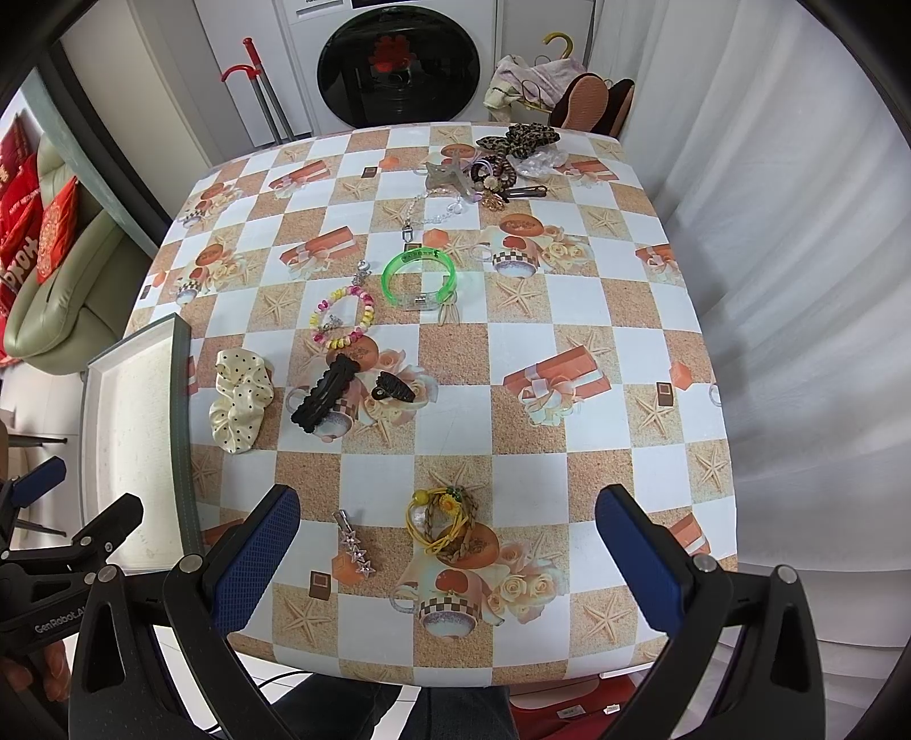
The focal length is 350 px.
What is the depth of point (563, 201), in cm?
39.4
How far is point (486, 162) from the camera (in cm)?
38.6
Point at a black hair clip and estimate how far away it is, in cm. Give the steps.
Location: (327, 391)
Endpoints: (300, 426), (351, 359)
Size in pixels = sqrt((351 - 300)^2 + (426 - 359)^2) = 84 px
Actual size: about 7.8 cm
Distance = focal length * actual size / size in pixels = 350 * 7.8 / 84 = 32.5 cm
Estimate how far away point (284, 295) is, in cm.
35.6
